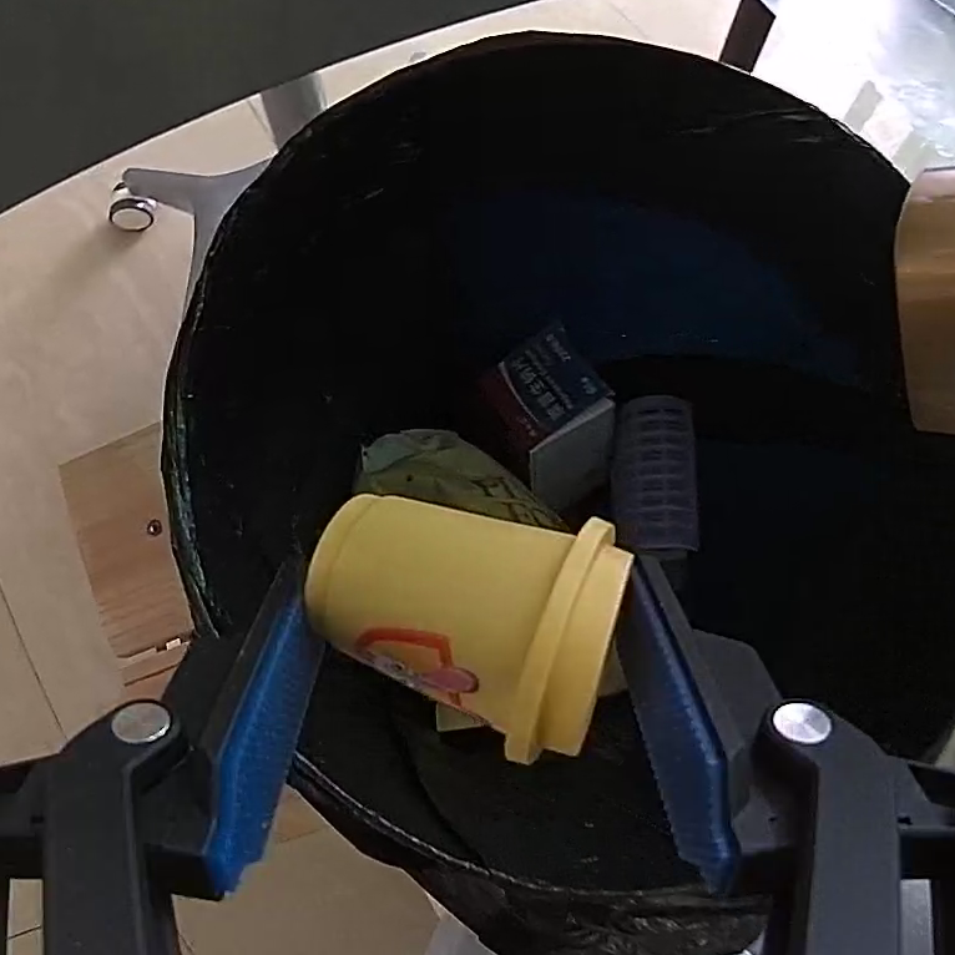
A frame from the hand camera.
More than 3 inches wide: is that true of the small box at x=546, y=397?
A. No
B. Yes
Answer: A
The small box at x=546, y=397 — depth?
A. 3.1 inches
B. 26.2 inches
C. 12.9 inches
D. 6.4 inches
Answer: C
